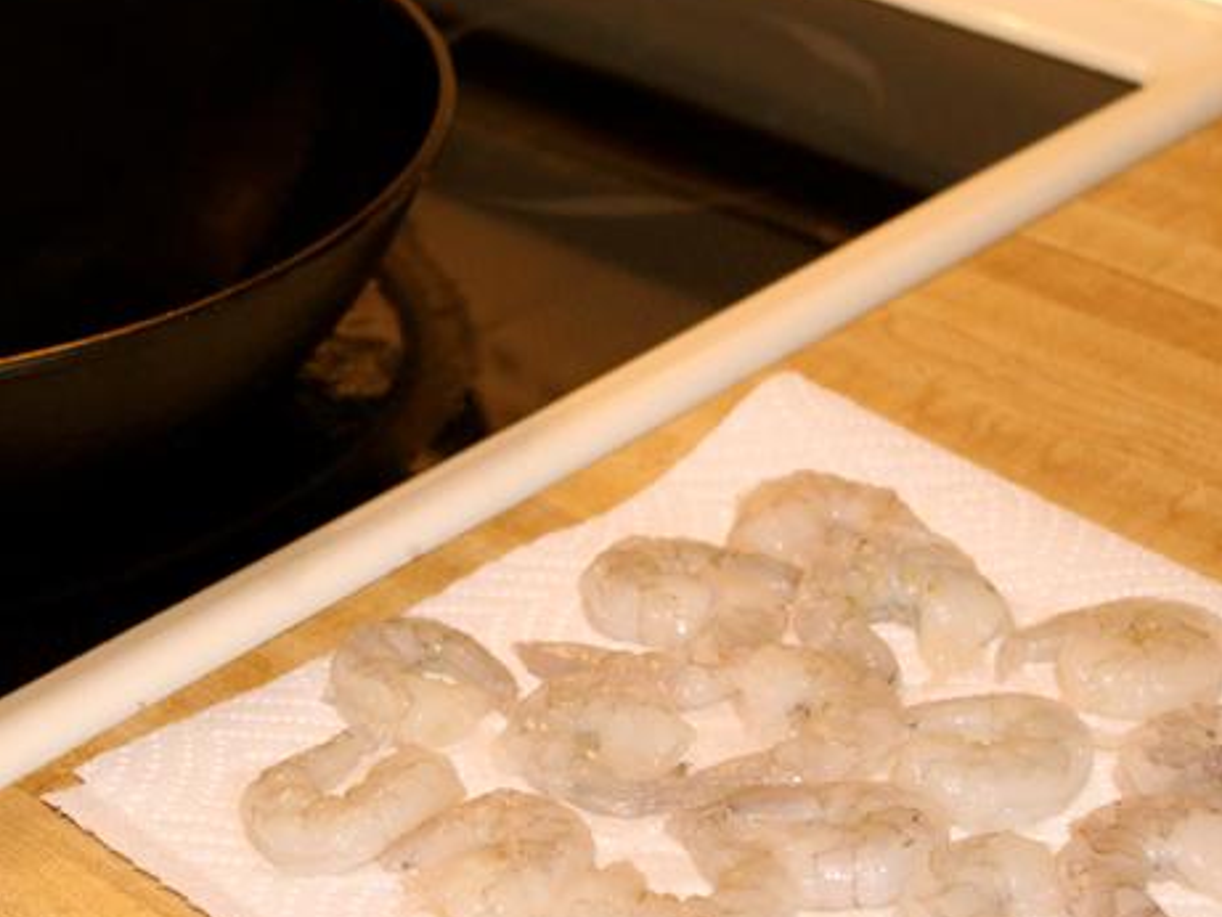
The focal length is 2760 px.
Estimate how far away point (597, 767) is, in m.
0.560
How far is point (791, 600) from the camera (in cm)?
60.9
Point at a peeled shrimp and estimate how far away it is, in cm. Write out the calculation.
Position in the image: (817, 838)
Opposite edges: (669, 833), (942, 841)
Size in pixels = sqrt((942 - 669)**2 + (841 - 833)**2) = 273 px
Physical size ~ 5.3 cm
Distance = focal length * physical size / size in pixels = 2760 * 5.3 / 273 = 53.6 cm
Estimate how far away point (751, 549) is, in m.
0.622
